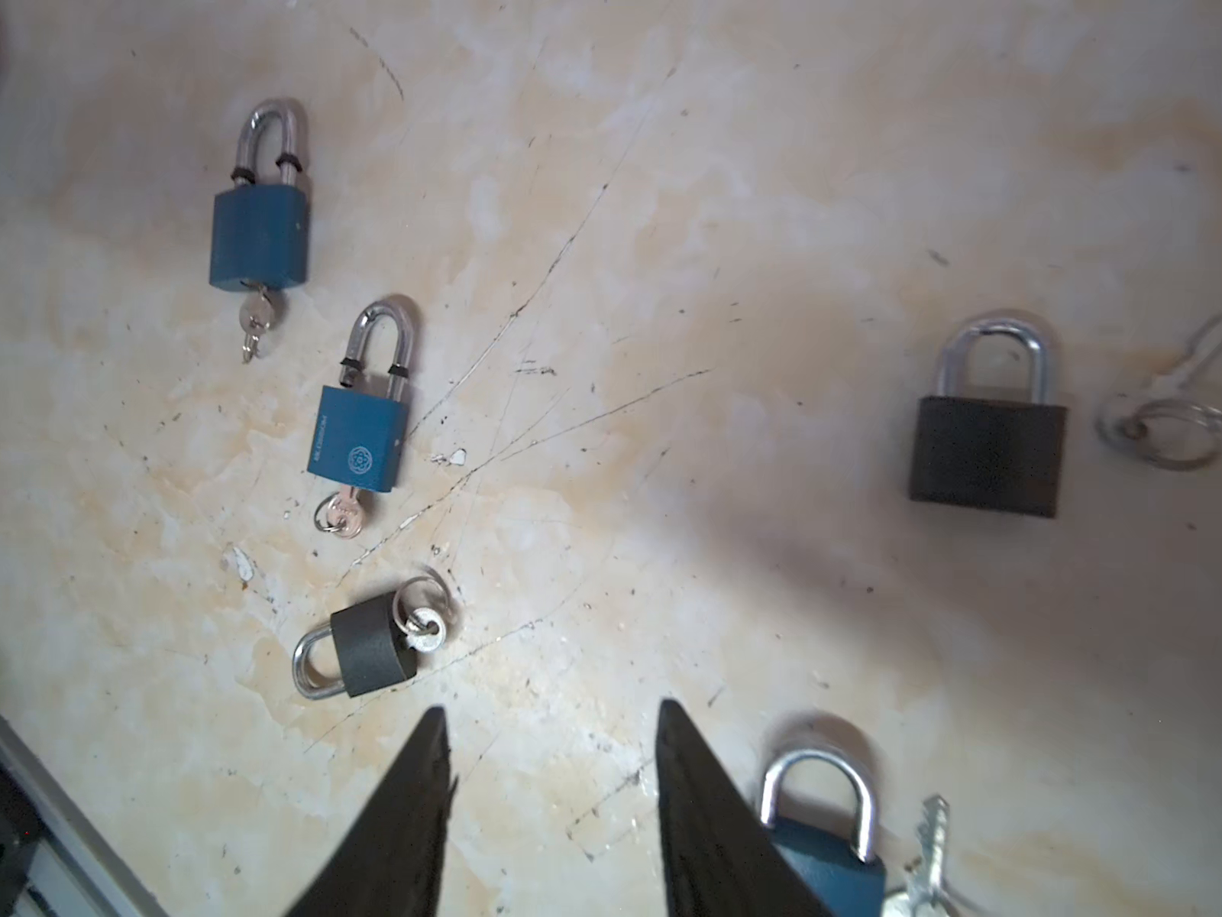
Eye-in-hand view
Hit the lock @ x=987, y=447 from its right side, as seen in the image: would it move toward the picture's middle?
A. no
B. yes
B
From the camera's view, a person staring at the blue metal padlock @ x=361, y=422 hears 'look at the lock'. Which way do they turn, left or right?
A. left
B. right
B
To get the silver key @ x=259, y=313 out of the picture by the longest sideways route, do I slide it left or right?
A. right
B. left
A
Would the silver key @ x=259, y=313 need a longer hook than the lock to pull it in to the camera?
A. no
B. yes
B
